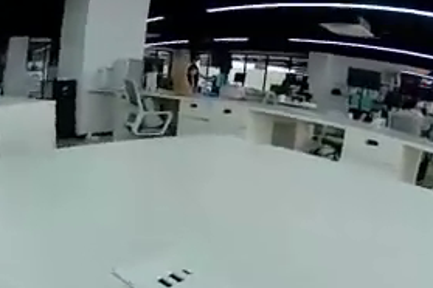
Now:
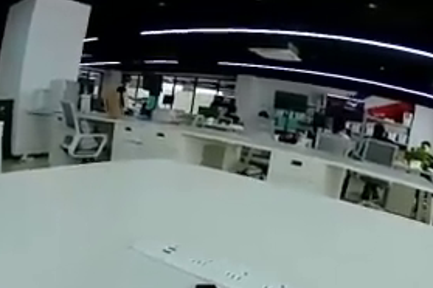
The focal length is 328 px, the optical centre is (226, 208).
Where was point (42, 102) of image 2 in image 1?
[106, 82]
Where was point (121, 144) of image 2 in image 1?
[187, 121]
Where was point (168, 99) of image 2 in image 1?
[239, 77]
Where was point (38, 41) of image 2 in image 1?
[97, 21]
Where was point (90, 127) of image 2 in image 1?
[156, 105]
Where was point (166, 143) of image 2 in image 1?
[234, 120]
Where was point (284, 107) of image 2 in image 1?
[358, 85]
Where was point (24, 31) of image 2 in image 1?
[83, 14]
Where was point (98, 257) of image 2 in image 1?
out of view
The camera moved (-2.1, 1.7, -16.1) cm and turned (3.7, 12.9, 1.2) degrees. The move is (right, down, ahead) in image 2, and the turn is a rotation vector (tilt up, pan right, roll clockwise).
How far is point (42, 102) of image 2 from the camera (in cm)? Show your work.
Match in image 1: (106, 82)
Lens distortion: too large to triangulate
Depth by eye ≈ 371.9 cm
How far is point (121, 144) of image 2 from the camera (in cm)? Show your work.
Match in image 1: (187, 121)
Lens distortion: too large to triangulate
Depth by eye ≈ 288.3 cm
